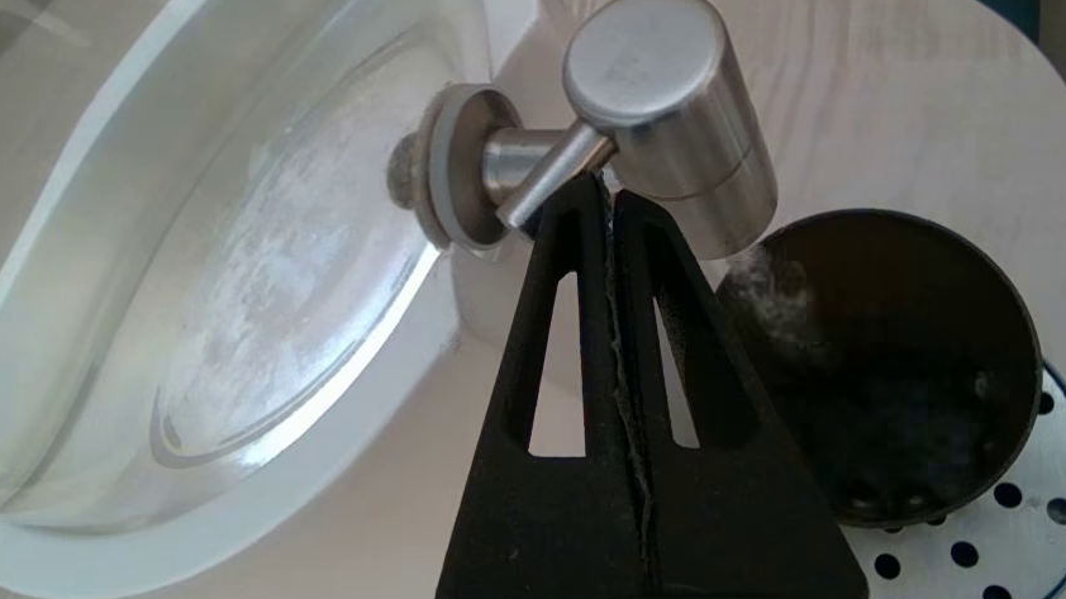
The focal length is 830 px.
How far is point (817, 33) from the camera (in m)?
0.431
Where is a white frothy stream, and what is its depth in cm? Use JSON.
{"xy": [774, 293], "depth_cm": 21.1}
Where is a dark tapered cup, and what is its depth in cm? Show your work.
Pixel: (915, 369)
Opposite edges: (819, 215), (979, 495)
Apparent span = sqrt((979 - 819)**2 + (495 - 215)**2) = 322 px
True span ~ 7.3 cm
Distance from the camera = focal length * true span / apparent span = 830 * 7.3 / 322 = 18.8 cm
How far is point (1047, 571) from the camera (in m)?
0.254
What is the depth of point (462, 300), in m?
0.159
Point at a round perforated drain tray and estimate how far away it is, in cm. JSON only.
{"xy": [993, 560], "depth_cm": 26.2}
